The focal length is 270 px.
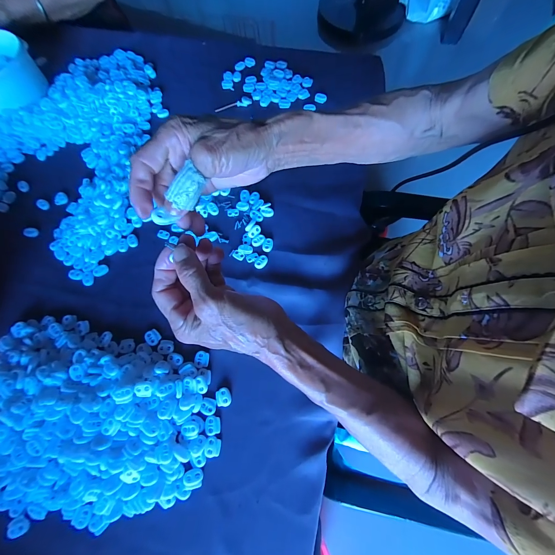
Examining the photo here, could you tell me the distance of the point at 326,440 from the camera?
0.331 meters

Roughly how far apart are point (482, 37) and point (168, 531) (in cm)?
239.3

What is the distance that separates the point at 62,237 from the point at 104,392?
25.5cm

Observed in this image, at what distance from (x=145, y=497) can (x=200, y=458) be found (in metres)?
0.066

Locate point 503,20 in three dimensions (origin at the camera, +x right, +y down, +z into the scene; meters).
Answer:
(1.261, -1.433, 1.514)

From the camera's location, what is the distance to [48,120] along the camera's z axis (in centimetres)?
48.3

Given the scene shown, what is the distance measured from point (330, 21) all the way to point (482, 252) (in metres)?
1.674

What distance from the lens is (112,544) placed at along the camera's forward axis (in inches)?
11.85

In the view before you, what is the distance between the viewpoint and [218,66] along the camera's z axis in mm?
553

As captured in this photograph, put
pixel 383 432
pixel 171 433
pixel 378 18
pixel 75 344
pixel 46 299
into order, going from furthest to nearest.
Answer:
pixel 378 18
pixel 46 299
pixel 75 344
pixel 171 433
pixel 383 432

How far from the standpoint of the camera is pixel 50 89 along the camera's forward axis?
0.510m

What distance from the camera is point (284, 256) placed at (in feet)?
1.345

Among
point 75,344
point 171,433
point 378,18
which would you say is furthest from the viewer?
point 378,18

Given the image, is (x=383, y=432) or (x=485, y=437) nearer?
(x=485, y=437)

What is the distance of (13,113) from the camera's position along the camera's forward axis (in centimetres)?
48.2

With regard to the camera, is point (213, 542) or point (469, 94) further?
point (213, 542)

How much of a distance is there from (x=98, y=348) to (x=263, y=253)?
0.262m

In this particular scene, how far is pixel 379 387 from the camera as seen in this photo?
0.882 feet

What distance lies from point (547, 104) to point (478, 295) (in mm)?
148

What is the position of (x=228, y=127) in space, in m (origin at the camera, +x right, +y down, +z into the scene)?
(-0.037, -0.114, 0.205)

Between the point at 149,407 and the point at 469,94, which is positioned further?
the point at 149,407

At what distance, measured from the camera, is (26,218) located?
1.466 ft

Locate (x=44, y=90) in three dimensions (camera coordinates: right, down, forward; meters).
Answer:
(-0.436, -0.350, 0.509)
